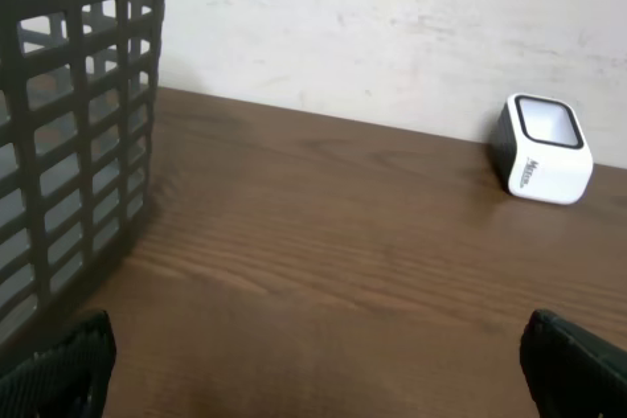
Relative to where the jaws point in the wrist view, the basket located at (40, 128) is 1 cm up.
For the fingers to line up with the basket, the hand should shift 12 cm to the left.
In the pointing direction, the distance still to close between the jaws and the basket is 11 cm.
